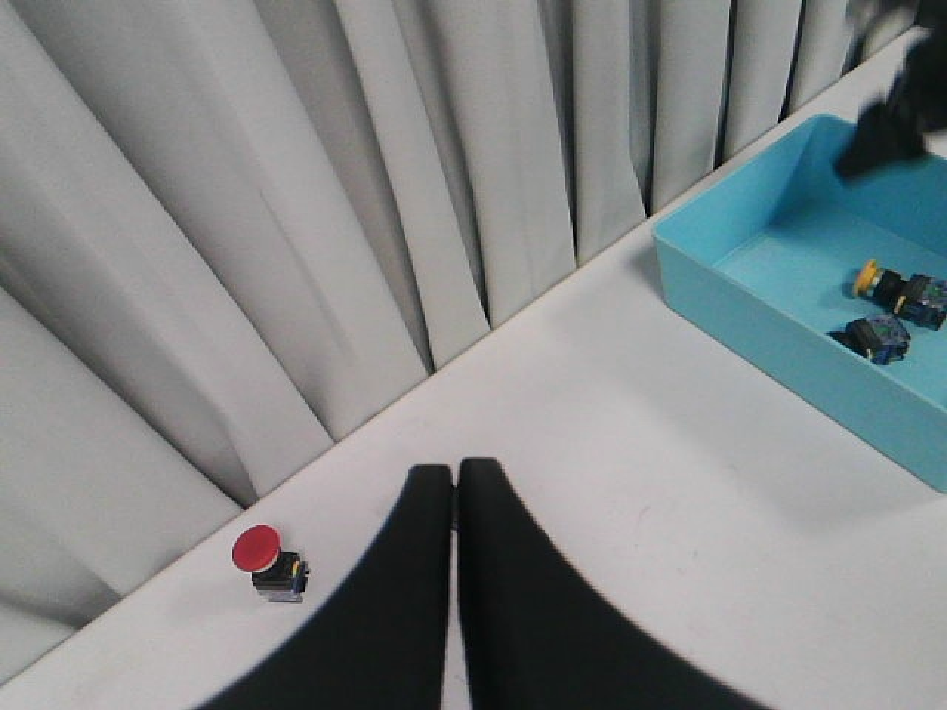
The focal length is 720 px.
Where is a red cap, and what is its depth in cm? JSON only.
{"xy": [258, 546], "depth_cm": 57.5}
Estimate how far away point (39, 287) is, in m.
0.475
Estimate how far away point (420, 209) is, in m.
0.598
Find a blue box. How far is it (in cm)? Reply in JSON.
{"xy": [761, 258], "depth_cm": 75.2}
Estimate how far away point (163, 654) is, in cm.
61.4
